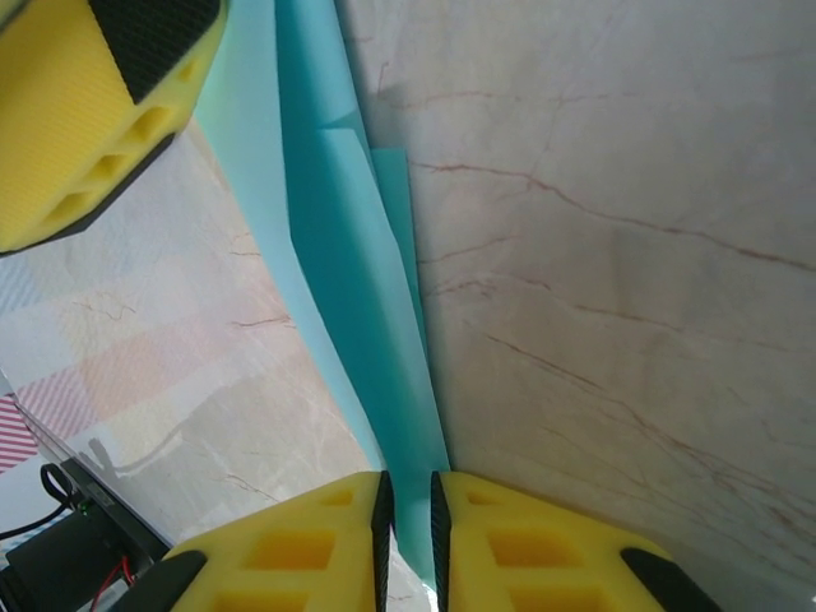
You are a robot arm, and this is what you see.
How close are the fingertips to the folded blue-green paper sheet located at (364, 282), distance-wise? -> roughly 4.1 cm
